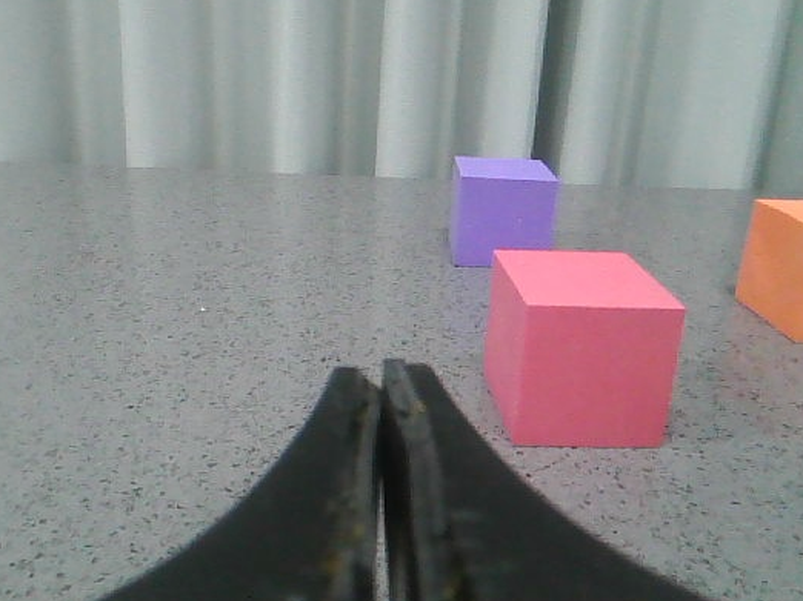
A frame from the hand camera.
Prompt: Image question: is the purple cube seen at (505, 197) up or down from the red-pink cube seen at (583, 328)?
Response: Up.

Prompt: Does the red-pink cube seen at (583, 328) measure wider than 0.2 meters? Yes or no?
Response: No.

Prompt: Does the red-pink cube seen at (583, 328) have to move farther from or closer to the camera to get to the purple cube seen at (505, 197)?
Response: Farther.

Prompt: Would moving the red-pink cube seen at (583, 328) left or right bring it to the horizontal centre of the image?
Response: Left.

